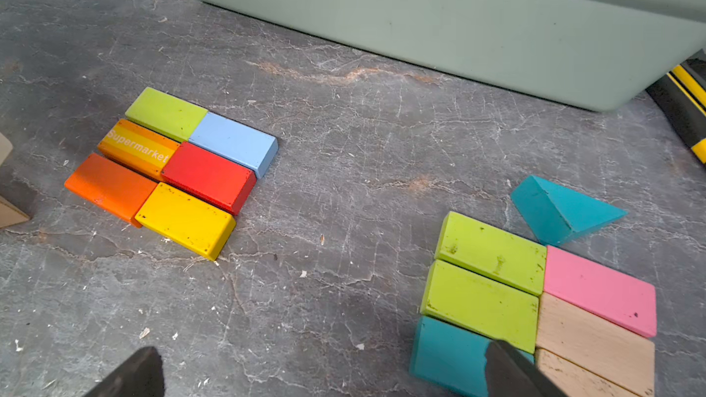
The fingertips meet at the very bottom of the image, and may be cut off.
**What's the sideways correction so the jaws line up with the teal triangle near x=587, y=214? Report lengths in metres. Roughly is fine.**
0.16 m to the right.

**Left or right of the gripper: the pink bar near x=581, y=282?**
From what I can see, right.

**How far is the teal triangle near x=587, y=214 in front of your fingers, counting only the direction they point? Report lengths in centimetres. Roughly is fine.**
11 cm from the fingertips.

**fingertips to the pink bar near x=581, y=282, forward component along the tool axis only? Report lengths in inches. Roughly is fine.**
Close to 4 in.

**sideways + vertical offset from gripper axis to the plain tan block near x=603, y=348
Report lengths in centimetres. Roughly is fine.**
It's 15 cm to the right and 7 cm down in the gripper's frame.

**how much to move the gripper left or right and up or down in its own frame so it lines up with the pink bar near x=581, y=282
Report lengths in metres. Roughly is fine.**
Aligning the claw with the pink bar near x=581, y=282 in gripper coordinates takes 0.15 m to the right and 0.05 m down.

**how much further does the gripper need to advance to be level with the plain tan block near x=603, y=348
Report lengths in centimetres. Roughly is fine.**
It's 6 cm.

